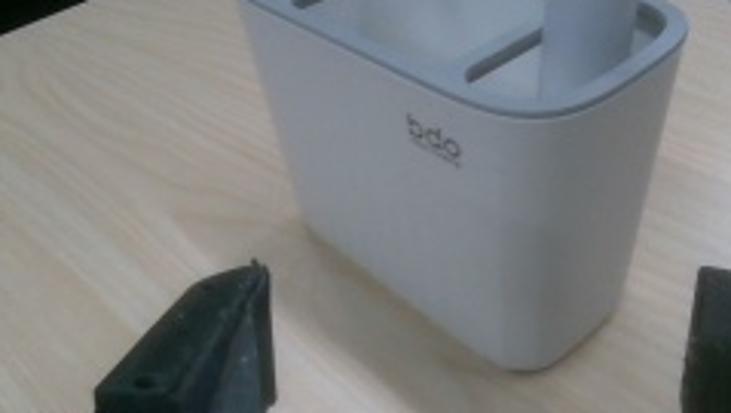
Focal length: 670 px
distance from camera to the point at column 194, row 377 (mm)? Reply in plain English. I'd estimate 69 mm.
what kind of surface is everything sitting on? it's a light surface with a wood grain pattern.
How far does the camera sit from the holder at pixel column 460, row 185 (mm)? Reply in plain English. 184 mm, roughly.
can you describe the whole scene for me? a white plastic holder with a grey rim and slotted openings stands on a light wood-grain surface, with a small dark logo on its front and a pale cylindrical shape at the top right. two dark gripper fingers poke in from the bottom left and the right edge. the top left corner of the view is dark.
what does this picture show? it shows a white holder with a grey top on a pale wooden-looking surface, with a robot gripper's dark fingers in front of it.
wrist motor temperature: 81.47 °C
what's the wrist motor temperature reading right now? the wrist motor is reading 81.47 °c.
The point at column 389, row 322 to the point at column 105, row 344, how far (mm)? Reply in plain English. They're about 114 mm apart.
